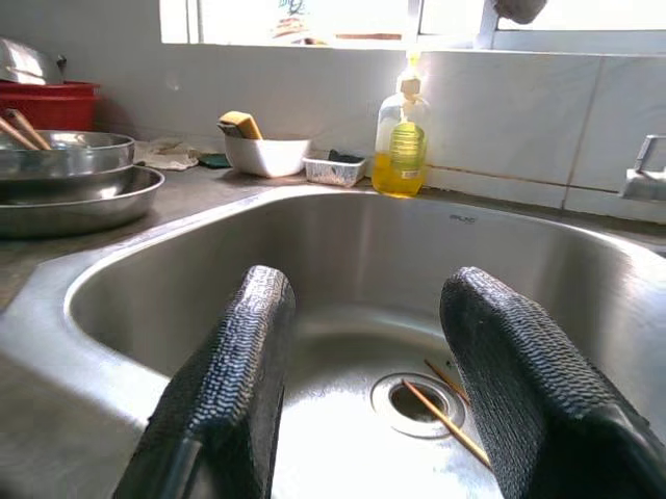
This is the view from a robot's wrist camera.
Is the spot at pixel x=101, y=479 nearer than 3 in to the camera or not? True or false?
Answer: false
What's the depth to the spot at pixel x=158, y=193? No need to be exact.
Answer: 48 cm.
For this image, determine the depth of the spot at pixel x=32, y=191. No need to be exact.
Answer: The camera is 33 cm from the spot at pixel x=32, y=191.
